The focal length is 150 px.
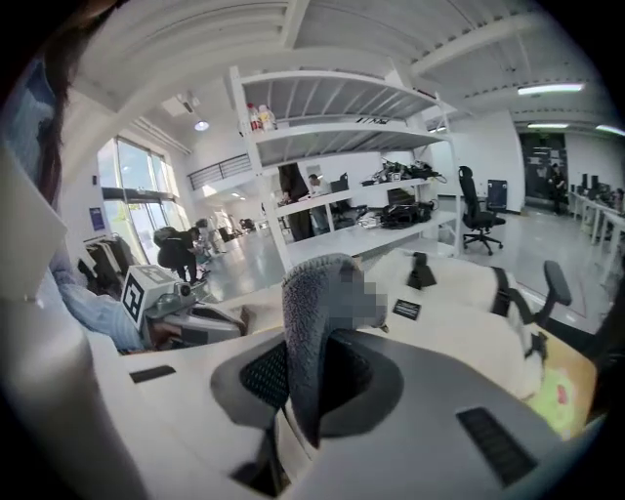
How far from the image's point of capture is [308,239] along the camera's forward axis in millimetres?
1429

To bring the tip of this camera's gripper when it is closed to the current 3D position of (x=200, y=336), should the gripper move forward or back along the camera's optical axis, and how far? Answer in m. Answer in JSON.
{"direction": "forward", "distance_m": 0.031}

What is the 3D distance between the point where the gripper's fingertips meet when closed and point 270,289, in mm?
1548

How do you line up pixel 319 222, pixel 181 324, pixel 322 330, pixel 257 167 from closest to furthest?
1. pixel 322 330
2. pixel 181 324
3. pixel 257 167
4. pixel 319 222

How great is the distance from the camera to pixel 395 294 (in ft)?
0.819

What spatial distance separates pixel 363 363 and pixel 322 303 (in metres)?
0.038

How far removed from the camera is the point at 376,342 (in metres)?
0.071

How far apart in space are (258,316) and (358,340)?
1701 millimetres

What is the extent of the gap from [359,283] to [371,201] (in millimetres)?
4515

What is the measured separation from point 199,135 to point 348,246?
279.12 inches

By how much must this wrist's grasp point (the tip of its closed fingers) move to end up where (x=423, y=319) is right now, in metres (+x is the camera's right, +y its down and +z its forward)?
(0.182, 0.052, 0.081)

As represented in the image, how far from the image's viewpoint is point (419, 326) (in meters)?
0.183

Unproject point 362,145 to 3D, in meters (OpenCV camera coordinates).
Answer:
(0.503, -1.053, 1.224)

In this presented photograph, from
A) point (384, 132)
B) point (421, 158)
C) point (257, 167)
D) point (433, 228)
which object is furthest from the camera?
point (433, 228)

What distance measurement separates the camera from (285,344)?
0.251ft

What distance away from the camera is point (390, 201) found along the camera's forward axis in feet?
12.232

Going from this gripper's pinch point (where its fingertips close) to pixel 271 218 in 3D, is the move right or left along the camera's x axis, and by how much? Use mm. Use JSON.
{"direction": "left", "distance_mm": 212}

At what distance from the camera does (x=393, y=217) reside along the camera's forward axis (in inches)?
48.92

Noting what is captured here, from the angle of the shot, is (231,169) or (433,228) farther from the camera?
(231,169)

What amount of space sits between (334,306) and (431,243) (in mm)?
2318

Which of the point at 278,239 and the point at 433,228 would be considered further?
the point at 433,228

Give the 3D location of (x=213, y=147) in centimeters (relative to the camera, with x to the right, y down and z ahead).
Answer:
(-380.8, -407.6, 437.8)

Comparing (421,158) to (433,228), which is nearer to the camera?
(421,158)

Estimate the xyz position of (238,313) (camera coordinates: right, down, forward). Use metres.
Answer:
(-0.746, 0.626, 1.362)

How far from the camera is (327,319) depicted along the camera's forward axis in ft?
0.261

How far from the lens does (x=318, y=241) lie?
4.235ft

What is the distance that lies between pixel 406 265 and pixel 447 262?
0.090 m
